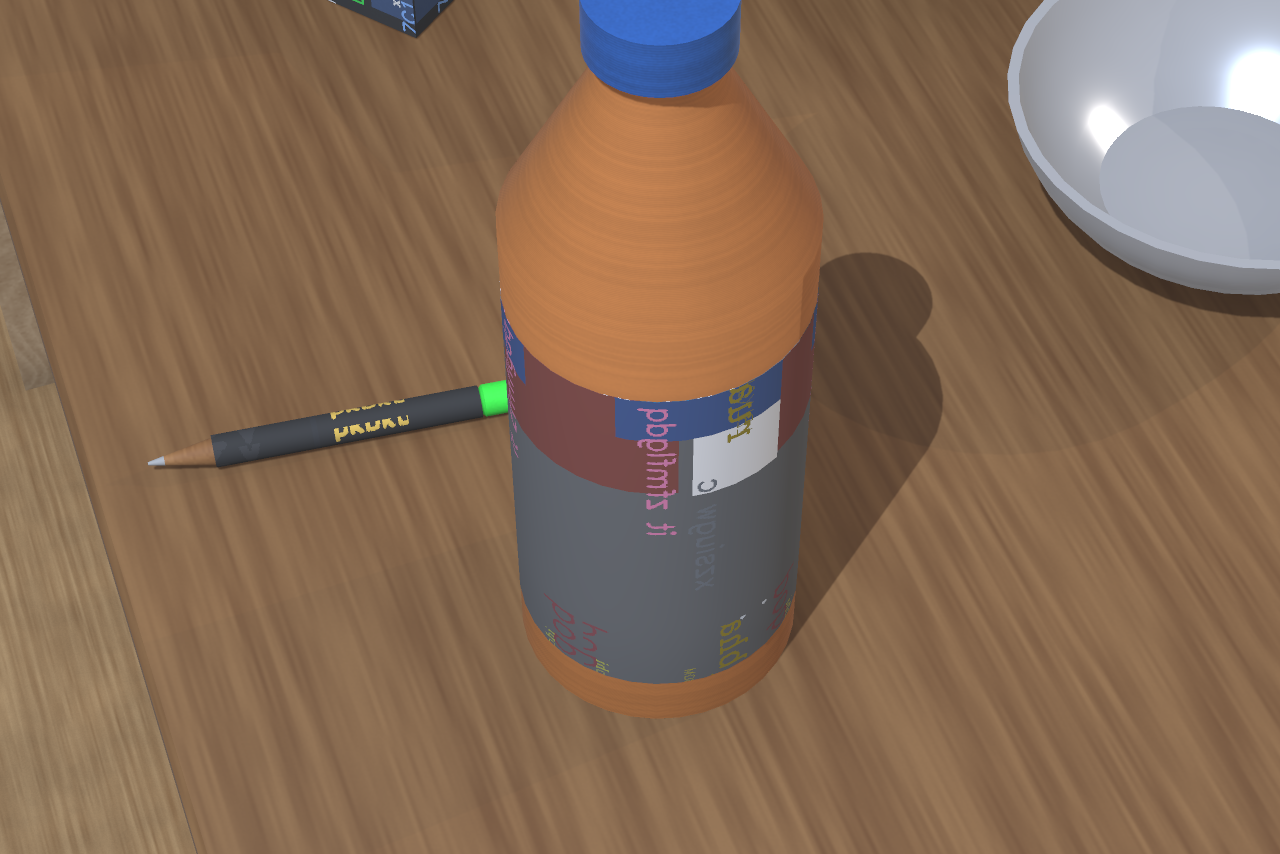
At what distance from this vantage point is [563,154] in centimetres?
49.6

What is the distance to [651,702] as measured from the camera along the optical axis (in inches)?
23.62

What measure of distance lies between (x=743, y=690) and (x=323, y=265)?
6.95 inches

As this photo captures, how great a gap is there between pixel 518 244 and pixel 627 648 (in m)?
0.116

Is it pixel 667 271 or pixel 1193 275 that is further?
pixel 1193 275

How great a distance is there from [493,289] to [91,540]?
2.754 ft

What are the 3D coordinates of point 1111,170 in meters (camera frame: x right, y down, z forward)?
(0.130, -0.071, 0.712)

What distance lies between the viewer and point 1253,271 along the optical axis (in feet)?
2.112

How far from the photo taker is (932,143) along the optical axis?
0.725 meters

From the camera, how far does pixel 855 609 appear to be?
0.625 meters

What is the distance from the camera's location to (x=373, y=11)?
2.474 ft

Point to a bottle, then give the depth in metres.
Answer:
(659, 365), 0.505 metres

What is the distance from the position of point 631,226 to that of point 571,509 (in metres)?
0.084

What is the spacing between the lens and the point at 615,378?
51.1 cm

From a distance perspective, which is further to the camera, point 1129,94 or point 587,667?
point 1129,94

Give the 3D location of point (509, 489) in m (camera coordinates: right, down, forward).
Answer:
(-0.033, 0.016, 0.648)

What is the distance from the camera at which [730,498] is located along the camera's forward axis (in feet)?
1.787

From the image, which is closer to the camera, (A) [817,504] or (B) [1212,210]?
(A) [817,504]
